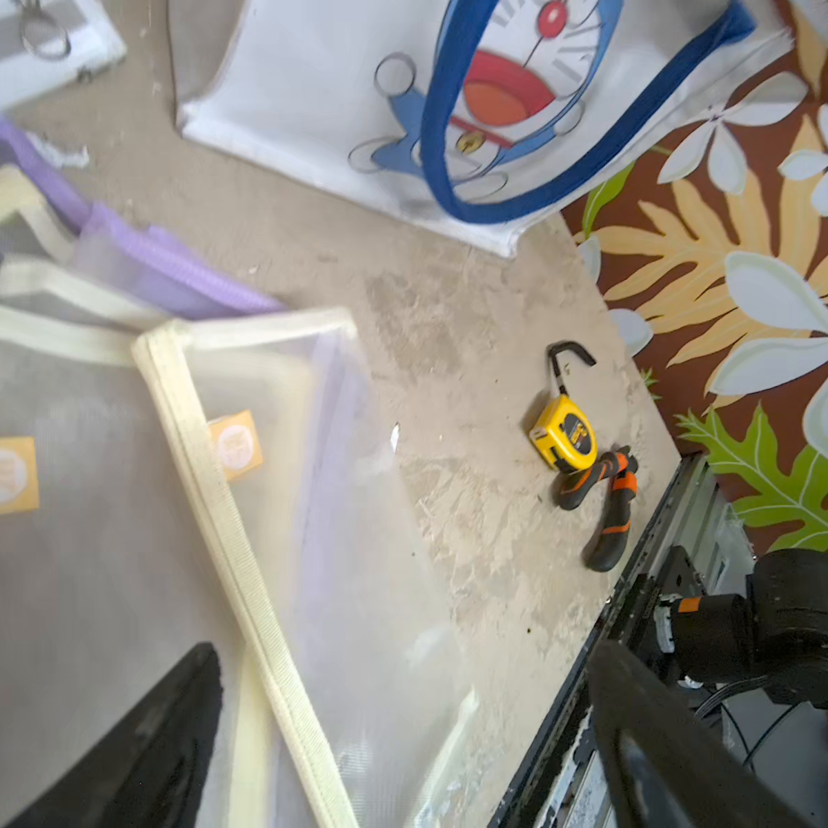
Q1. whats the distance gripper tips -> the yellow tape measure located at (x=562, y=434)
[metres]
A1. 0.303 m

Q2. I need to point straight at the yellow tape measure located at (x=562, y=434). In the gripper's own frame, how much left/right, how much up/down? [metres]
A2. Right: 0.123 m; down: 0.096 m

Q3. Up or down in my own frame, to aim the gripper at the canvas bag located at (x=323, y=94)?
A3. Up

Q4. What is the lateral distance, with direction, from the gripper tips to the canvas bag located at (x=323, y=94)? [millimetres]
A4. Left: 49 mm

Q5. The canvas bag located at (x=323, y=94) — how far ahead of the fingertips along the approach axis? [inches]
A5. 9.9 in

